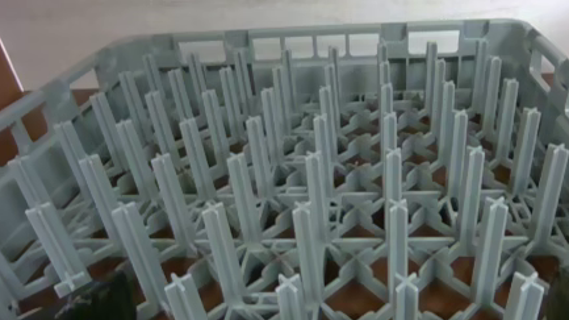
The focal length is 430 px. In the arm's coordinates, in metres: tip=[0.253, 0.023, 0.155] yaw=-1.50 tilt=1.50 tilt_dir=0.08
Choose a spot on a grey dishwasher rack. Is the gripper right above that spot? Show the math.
Grey dishwasher rack: pixel (356, 206)
Going straight down, the gripper lands: below the picture
Offset right in the picture ≈ 0.002 m
Offset up in the picture ≈ 0.204 m
Picture right, in the arm's axes = (cos(yaw), sin(yaw)) = (cos(-1.50), sin(-1.50)) = (0.071, -0.997)
Picture up, in the arm's axes = (-sin(yaw), cos(yaw)) = (0.997, 0.071)
Move = offset right * picture right + offset up * picture up = 0.002 * (0.071, -0.997) + 0.204 * (0.997, 0.071) = (0.204, 0.012) m
Target = tip + move = (0.253, 0.023) + (0.204, 0.012) = (0.457, 0.035) m
Distance to move = sqrt(0.204^2 + 0.012^2) = 0.204 m
Lined up (within 0.02 m)? 0.204 >= 0.02, so no
